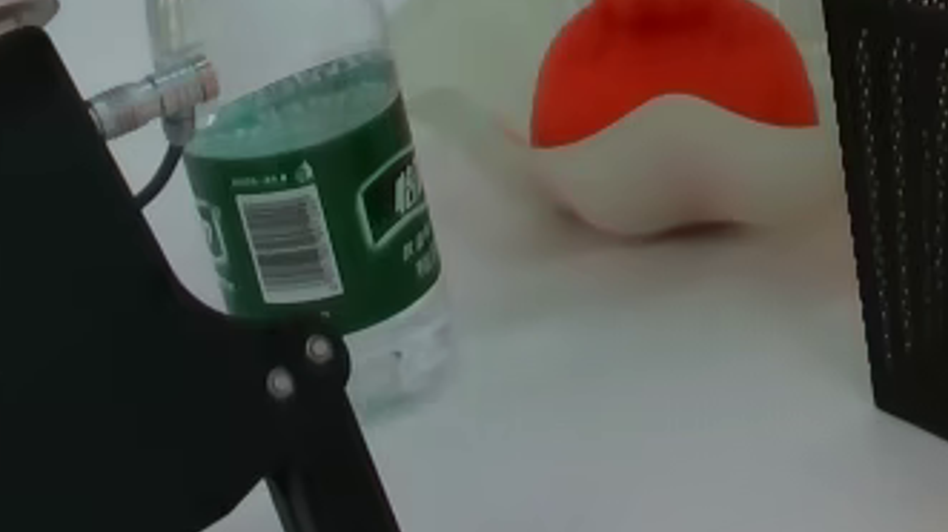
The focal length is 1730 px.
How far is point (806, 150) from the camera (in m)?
0.467
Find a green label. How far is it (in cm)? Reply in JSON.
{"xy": [316, 227], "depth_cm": 43.3}
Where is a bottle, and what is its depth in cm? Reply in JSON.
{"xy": [302, 170], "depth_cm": 42.8}
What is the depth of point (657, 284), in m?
0.495
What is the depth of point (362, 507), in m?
0.308
